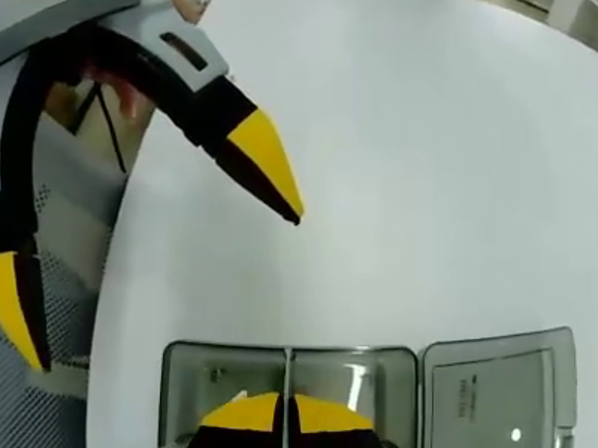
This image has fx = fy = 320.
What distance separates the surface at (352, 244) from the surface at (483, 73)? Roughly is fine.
About 29 cm, straight-line.
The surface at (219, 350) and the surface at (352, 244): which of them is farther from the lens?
The surface at (352, 244) lies farther out.
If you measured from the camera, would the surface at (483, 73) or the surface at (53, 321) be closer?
Closer: the surface at (53, 321)
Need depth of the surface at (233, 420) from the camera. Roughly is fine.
That's 8 cm.
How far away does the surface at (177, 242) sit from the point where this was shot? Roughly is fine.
Its depth is about 20 cm.
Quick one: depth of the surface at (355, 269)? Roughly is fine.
Estimated at 19 cm.
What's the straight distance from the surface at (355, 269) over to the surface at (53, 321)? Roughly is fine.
About 22 cm, straight-line.
